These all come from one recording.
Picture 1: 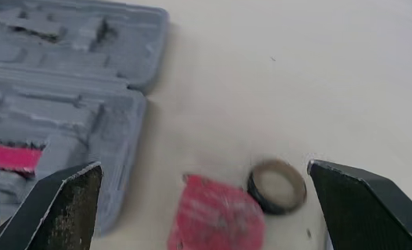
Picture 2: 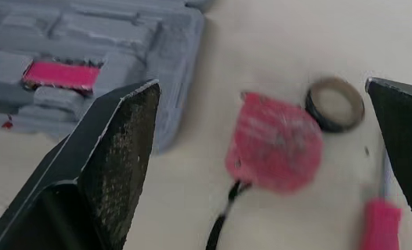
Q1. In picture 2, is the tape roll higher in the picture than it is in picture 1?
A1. yes

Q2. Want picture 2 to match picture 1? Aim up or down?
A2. up

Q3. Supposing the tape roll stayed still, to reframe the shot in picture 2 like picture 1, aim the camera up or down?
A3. up

